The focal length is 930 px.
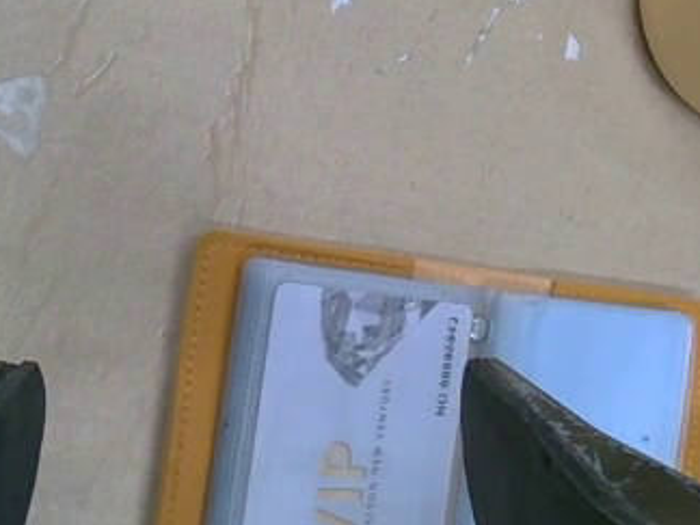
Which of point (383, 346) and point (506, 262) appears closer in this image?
point (383, 346)

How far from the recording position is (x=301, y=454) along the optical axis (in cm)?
21.7

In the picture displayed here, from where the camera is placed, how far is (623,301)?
26.4 cm

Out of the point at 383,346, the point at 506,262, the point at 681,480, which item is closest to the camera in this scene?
the point at 681,480

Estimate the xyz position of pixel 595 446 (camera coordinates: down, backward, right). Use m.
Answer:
(0.020, -0.106, 0.027)

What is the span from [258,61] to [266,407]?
82mm

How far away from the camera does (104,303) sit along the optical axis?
0.21 m

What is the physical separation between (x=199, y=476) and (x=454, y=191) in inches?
3.84

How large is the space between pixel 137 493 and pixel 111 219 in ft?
0.21

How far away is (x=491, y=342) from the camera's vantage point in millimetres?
244

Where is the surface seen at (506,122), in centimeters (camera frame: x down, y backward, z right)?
(-3.8, -25.2, 4.2)

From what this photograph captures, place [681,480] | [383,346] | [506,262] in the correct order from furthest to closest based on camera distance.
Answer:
[506,262] → [383,346] → [681,480]

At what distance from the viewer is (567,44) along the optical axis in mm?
259

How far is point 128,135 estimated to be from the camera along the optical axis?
21.0 cm

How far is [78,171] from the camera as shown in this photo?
0.674 ft

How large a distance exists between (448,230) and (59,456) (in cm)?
11.2

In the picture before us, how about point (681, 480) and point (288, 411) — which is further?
point (288, 411)

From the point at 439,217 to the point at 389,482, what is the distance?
6.9 cm

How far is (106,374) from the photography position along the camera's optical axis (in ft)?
0.69

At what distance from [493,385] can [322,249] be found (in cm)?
10.2

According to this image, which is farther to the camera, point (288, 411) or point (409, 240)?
point (409, 240)

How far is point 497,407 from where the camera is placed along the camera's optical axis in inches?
4.99

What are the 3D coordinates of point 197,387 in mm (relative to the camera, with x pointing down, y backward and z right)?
(29, -215, -36)
